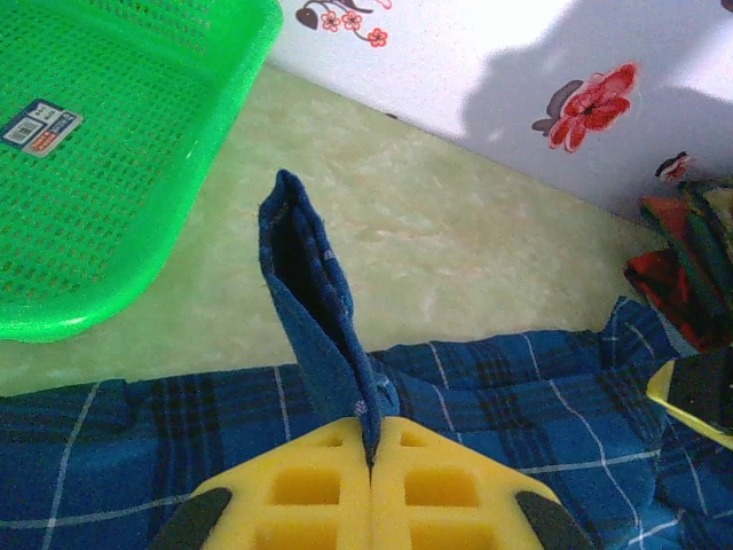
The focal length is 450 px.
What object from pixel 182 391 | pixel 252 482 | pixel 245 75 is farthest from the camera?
pixel 245 75

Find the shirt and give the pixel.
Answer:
(312, 287)

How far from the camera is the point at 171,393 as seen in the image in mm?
274

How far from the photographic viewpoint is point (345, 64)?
49.5 cm

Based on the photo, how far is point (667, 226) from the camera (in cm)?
49.8

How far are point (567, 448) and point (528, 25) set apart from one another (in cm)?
39.7

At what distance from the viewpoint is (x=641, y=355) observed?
415 mm

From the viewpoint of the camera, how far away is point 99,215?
0.321m

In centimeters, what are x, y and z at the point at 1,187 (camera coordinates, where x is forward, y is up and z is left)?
(30.1, 5.9, 24.6)

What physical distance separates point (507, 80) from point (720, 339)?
0.349 m

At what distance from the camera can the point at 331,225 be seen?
412 mm

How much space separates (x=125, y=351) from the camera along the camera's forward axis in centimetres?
28.4

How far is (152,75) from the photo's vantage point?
1.346 feet

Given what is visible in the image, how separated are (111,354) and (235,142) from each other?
0.736ft

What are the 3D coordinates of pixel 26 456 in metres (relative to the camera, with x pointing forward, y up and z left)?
(0.225, -0.092, 0.171)

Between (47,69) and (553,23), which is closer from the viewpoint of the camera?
(47,69)

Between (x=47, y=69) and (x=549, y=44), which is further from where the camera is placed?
(x=549, y=44)

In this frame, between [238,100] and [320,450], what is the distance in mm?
289
